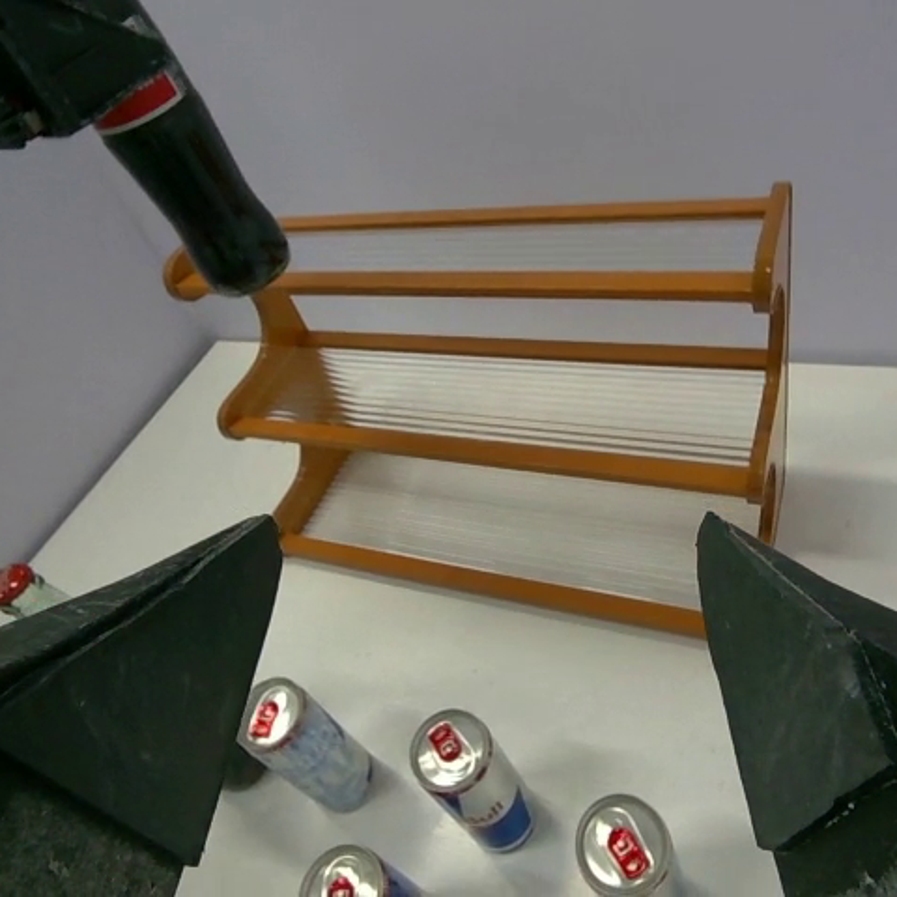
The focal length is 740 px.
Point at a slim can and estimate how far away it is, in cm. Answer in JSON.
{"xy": [626, 849], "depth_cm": 39.0}
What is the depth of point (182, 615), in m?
0.11
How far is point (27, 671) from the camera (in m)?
0.08
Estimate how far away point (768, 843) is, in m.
0.11
